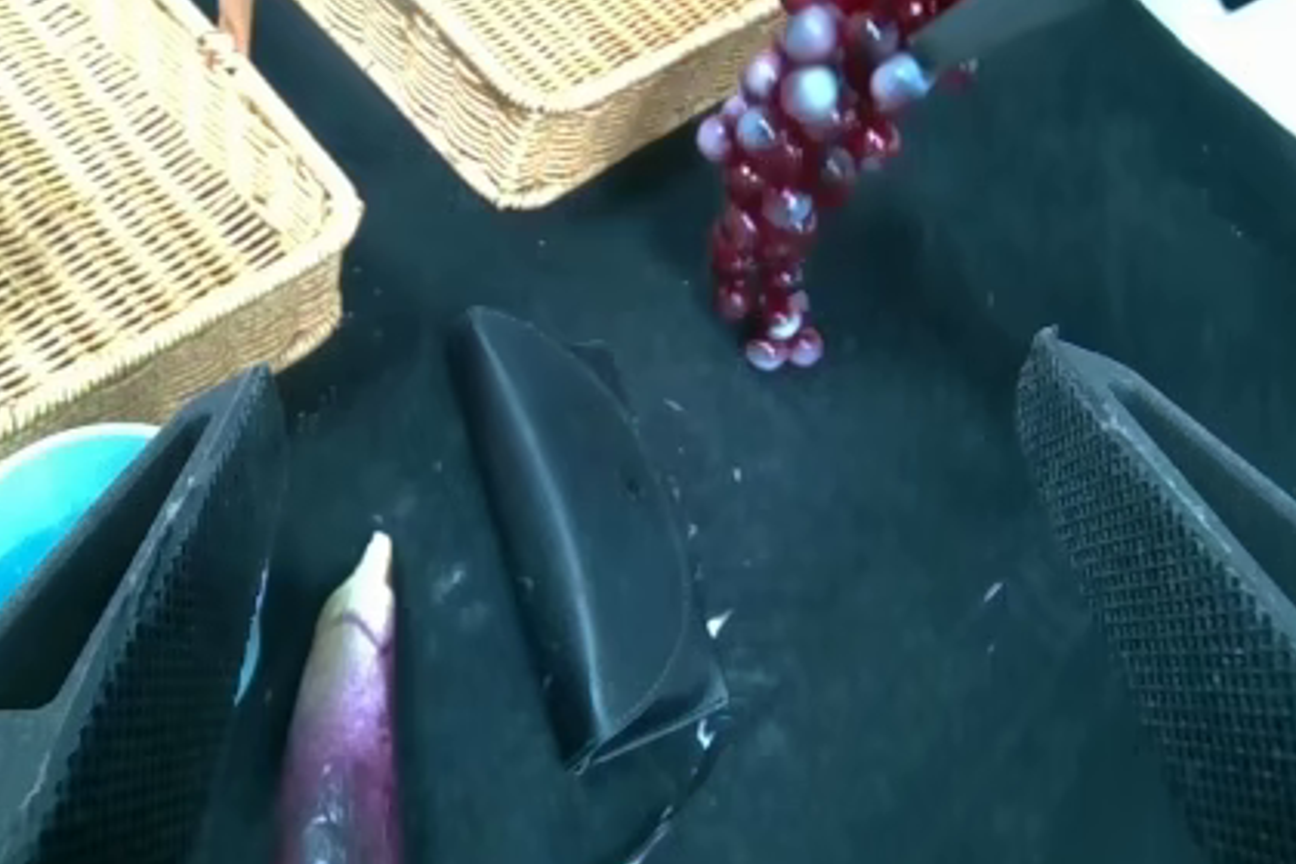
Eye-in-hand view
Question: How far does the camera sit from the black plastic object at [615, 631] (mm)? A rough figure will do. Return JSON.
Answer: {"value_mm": 345}

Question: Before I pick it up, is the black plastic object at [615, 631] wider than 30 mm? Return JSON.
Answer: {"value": true}

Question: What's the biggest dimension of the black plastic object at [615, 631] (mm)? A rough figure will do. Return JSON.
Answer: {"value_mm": 163}

